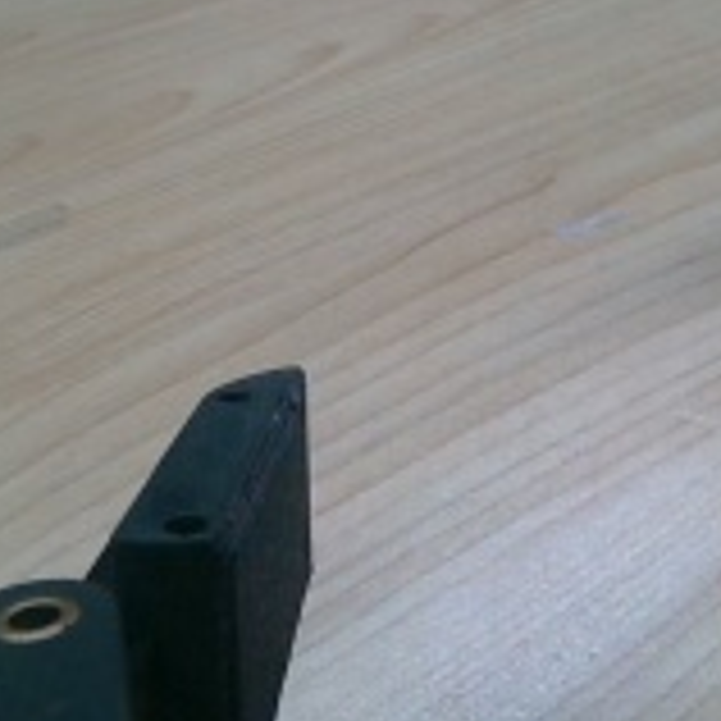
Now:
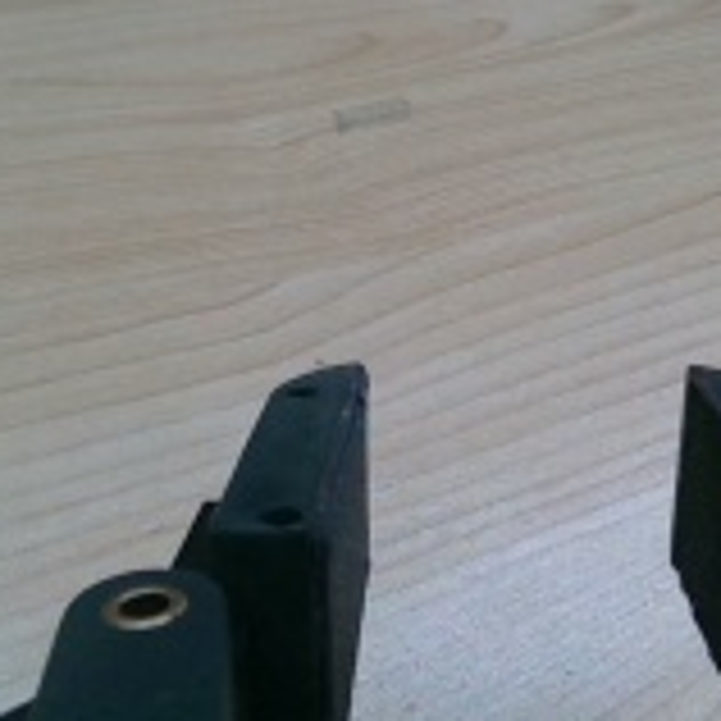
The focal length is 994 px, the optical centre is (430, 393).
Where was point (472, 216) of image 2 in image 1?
[125, 332]
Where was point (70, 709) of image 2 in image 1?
on the gripper
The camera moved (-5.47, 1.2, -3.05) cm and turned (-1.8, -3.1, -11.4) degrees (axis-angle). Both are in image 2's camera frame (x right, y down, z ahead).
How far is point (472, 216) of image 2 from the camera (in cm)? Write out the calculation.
In image 1: (125, 332)
Lens distortion: small
Without the rotation = (125, 332) rotated by (1.8, 3.1, 11.4) degrees = (203, 249)
Parallax in x = 203 − 472 = -269 px
Pixels from centre = 203 − 430 = -227 px
Depth = (focal length × move right − pixels from centre × move ahead) ÷ parallax = (994 × (-5.47) − (-227) × (-3.05)) ÷ (-269) = (-5437.18 − 692.35) ÷ (-269) = -6129.53 ÷ (-269) = 22.8 cm
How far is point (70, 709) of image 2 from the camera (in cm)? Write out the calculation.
In image 1: it moves with the camera, so can't triangulate
Depth by eye ≈ 5.8 cm
